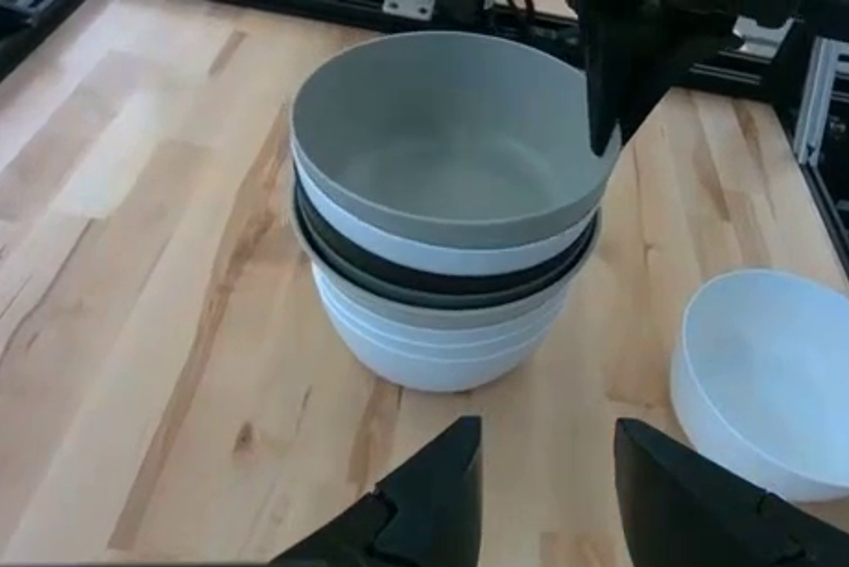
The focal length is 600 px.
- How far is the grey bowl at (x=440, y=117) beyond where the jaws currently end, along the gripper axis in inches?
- 11in
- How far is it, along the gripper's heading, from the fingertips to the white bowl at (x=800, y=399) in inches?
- 11in
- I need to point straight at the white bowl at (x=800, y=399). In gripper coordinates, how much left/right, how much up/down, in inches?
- right: 8in and down: 5in
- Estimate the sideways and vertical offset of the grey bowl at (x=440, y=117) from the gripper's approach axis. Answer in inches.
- left: 2in and up: 2in
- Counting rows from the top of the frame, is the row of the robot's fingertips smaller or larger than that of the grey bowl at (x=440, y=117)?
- larger
